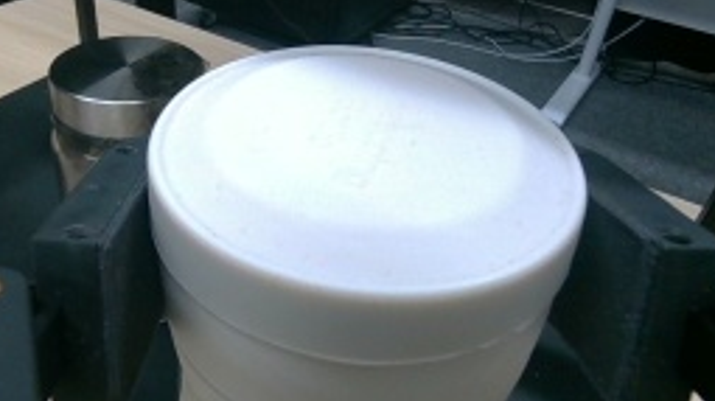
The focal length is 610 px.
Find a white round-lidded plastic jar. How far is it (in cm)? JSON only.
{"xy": [360, 220], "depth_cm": 7.0}
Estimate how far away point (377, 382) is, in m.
0.07
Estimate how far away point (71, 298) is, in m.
0.07
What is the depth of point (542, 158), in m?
0.08
